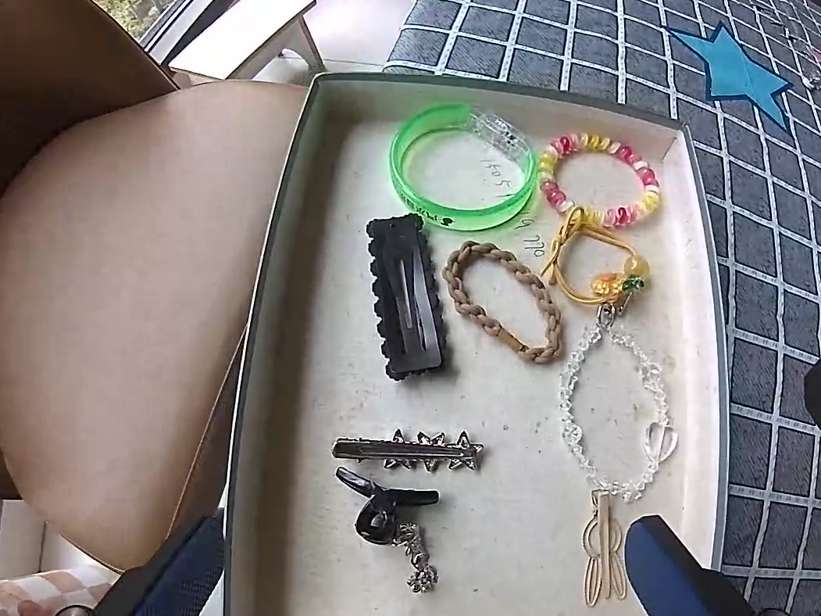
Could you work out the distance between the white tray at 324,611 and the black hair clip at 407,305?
They're about 114 millimetres apart.
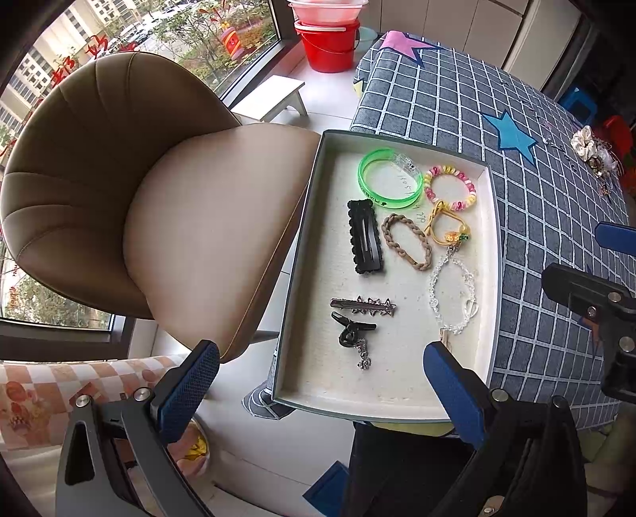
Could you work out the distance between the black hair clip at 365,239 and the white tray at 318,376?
They're about 105 millimetres apart.
